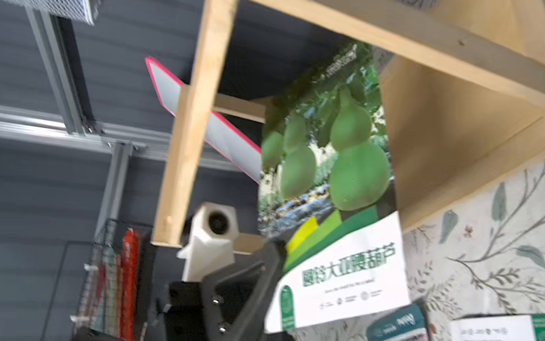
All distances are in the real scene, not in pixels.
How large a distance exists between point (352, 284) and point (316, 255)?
3.4 centimetres

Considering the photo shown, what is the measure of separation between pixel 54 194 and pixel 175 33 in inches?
16.47

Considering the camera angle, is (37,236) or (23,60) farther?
(37,236)

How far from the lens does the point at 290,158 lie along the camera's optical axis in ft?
0.916

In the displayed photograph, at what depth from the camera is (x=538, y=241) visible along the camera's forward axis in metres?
0.218

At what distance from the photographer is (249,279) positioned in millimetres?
277

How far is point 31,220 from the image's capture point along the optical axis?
2.666 ft

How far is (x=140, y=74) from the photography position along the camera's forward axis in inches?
30.19

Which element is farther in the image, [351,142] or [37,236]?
[37,236]

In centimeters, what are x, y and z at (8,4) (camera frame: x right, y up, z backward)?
(-39.2, 23.5, -65.3)

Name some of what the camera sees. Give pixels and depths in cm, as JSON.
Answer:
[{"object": "green gourd-print seed bag", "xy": [333, 150], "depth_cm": 24.4}, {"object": "pine-wood shelf", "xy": [452, 132], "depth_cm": 29.4}]

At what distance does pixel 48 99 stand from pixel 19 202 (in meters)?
0.198

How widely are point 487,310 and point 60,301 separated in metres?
0.757

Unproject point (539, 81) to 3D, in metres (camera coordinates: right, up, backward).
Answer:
(0.129, 0.040, -0.158)

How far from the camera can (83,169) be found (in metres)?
0.881

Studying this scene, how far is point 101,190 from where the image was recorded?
0.871 m

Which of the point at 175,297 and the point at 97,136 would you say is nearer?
the point at 175,297

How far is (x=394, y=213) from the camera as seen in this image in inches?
7.55
